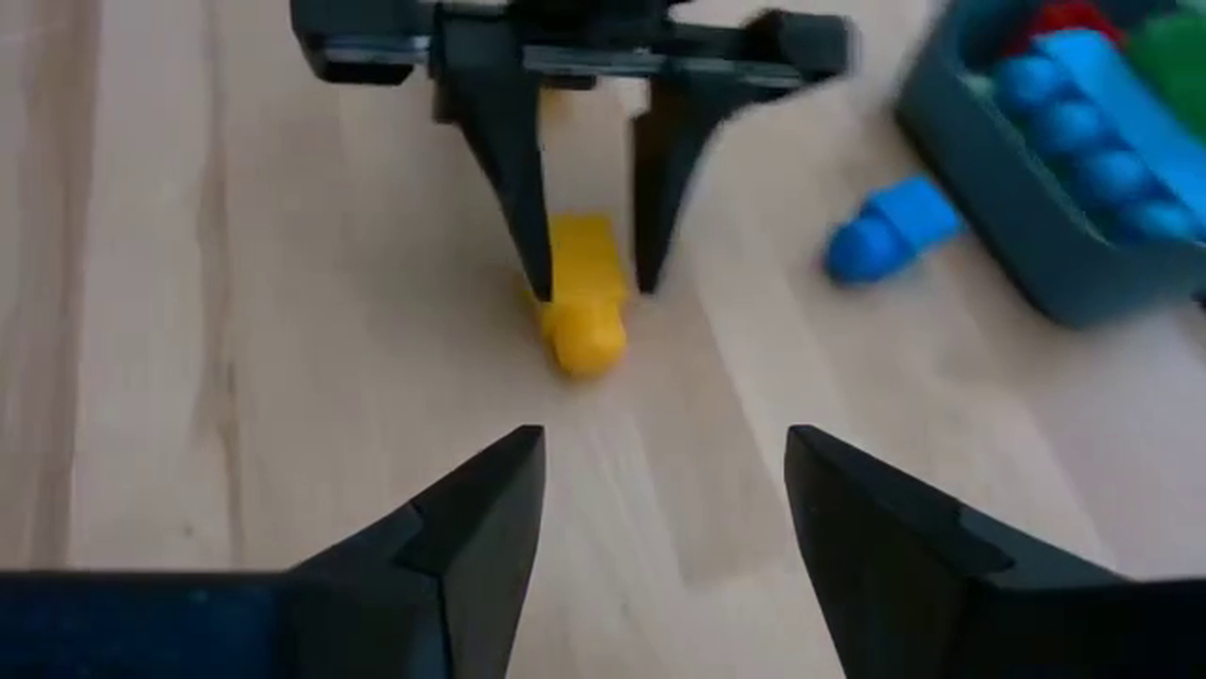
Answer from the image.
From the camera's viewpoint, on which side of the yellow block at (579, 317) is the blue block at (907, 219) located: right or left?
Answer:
Right.
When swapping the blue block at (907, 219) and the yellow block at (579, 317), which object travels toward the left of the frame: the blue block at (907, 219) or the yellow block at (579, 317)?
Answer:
The blue block.
